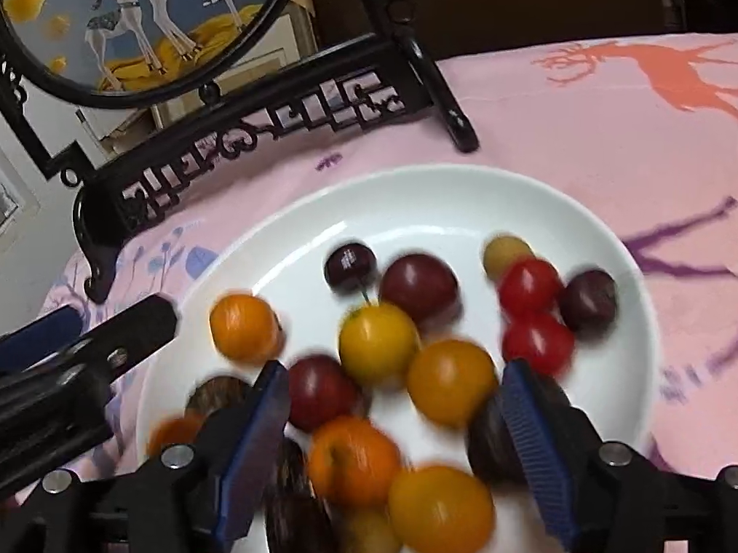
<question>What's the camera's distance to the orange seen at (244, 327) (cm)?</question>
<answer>Close to 22.1 cm.</answer>
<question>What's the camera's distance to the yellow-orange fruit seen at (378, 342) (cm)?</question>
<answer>Close to 17.9 cm.</answer>
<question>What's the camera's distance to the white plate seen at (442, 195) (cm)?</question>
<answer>Close to 26.8 cm.</answer>
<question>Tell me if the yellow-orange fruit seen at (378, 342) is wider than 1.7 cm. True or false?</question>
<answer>True.</answer>
